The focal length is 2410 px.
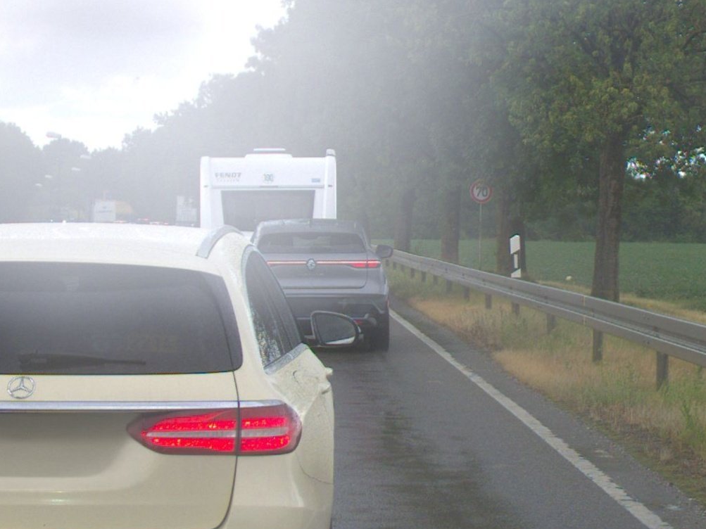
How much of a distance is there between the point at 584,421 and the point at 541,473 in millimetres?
3546

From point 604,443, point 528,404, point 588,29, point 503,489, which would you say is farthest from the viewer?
point 588,29

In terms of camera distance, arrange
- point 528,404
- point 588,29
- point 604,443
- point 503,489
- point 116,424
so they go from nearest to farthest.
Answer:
point 116,424, point 503,489, point 604,443, point 528,404, point 588,29

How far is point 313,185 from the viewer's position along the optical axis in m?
39.8

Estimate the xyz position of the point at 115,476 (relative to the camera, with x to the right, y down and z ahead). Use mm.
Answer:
(-694, 615, 7049)

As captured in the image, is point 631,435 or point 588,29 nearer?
point 631,435

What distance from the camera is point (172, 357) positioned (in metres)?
7.05

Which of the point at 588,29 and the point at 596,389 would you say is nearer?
the point at 596,389

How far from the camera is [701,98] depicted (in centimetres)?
4989

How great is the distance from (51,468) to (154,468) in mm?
301

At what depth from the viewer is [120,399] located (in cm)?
701

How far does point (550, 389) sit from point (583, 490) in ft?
24.9

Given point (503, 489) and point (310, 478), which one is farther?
point (503, 489)

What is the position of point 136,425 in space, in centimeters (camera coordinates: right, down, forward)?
(-63, 46, 701)

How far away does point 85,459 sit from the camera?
278 inches

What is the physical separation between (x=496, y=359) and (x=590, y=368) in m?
2.95

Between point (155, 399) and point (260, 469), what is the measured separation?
1.20 feet

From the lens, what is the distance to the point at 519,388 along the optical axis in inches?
834

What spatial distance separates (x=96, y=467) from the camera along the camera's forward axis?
7045mm

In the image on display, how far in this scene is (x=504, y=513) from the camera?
12.8 metres

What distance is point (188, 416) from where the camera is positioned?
7026 mm

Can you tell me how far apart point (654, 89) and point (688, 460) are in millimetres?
28802

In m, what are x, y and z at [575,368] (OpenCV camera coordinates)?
(2.09, 0.97, 22.65)
